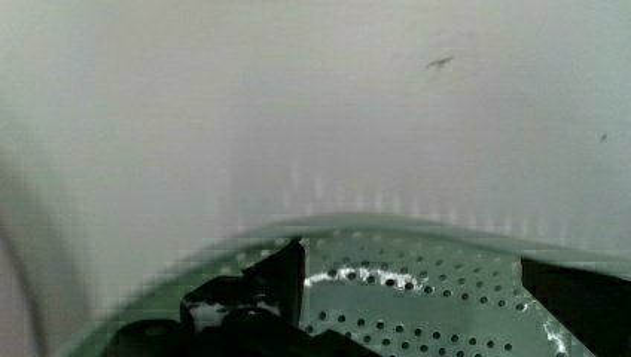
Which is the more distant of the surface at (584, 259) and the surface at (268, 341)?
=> the surface at (584, 259)
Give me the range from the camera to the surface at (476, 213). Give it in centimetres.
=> 17.6cm
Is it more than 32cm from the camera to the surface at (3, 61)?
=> no
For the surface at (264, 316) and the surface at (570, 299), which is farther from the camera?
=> the surface at (570, 299)
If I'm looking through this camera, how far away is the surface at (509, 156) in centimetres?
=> 17.3cm
